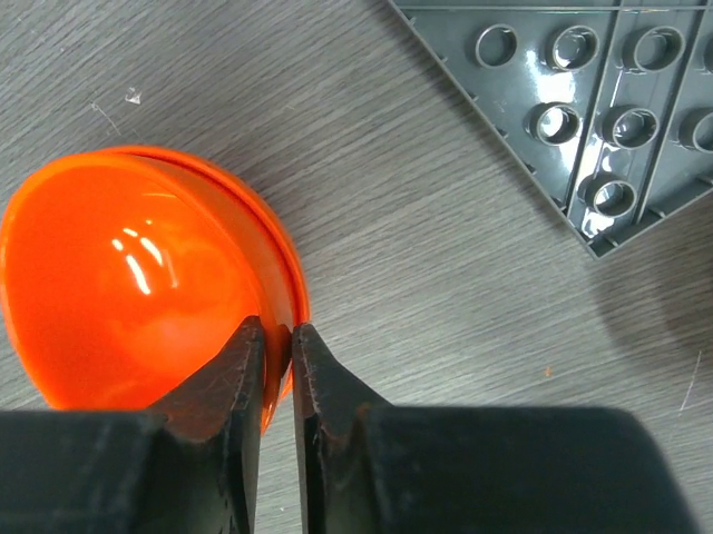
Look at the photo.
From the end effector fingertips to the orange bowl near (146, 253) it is 5.8 cm.
